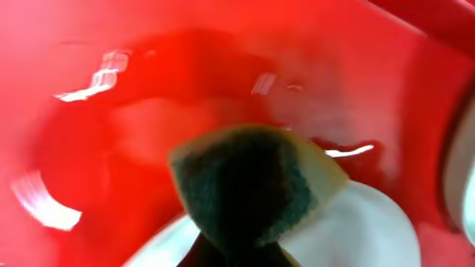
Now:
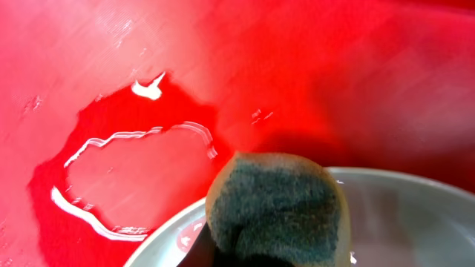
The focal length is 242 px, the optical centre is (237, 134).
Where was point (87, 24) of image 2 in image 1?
out of view
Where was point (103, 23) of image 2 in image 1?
out of view
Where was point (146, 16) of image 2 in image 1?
out of view
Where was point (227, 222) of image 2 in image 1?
on the gripper
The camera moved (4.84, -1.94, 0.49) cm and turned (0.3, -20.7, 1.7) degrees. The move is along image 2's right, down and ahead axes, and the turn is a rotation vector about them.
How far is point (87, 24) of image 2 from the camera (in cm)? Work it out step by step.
In image 1: out of view, so can't triangulate
Estimated depth ≈ 8.7 cm
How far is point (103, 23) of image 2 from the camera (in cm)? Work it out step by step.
In image 1: out of view, so can't triangulate
Estimated depth ≈ 8.7 cm
